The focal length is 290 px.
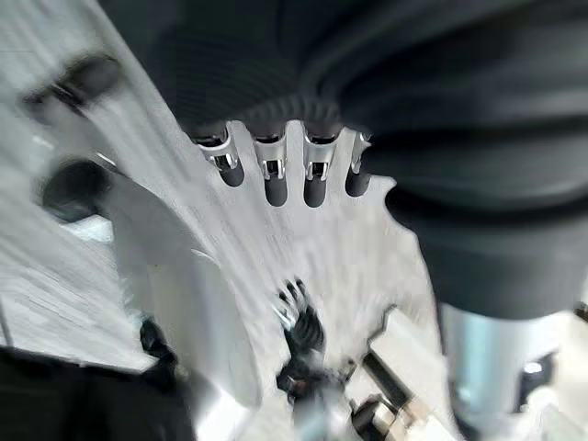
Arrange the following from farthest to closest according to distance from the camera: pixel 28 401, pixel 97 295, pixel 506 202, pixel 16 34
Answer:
1. pixel 97 295
2. pixel 16 34
3. pixel 28 401
4. pixel 506 202

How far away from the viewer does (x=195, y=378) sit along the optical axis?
20.3cm

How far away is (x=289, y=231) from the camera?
3.512 feet

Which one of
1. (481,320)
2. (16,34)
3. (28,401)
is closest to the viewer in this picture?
(481,320)

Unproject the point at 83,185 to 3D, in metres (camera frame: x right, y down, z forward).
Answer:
(-0.266, -0.065, 0.352)

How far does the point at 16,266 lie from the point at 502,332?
94.1cm

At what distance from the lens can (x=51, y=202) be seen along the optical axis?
1.190 feet

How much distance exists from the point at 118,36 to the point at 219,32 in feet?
2.071

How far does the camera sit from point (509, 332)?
0.275 ft

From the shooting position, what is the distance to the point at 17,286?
70.5 cm

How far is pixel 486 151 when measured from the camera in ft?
0.159

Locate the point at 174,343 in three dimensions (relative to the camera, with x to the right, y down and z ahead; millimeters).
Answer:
(-93, 78, 213)

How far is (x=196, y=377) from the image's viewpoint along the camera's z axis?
20.3cm

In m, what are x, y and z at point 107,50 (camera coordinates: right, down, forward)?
(-0.358, -0.349, 0.530)

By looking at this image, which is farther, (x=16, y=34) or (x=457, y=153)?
(x=16, y=34)

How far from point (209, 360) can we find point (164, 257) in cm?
10.2

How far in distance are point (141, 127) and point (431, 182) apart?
0.729 meters

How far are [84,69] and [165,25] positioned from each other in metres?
0.621

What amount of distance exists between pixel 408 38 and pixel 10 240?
0.885 meters

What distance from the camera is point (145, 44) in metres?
0.093

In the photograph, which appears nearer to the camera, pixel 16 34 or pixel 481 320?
pixel 481 320

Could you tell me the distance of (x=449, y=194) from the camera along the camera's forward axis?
0.063m

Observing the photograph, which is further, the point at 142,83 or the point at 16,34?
the point at 142,83
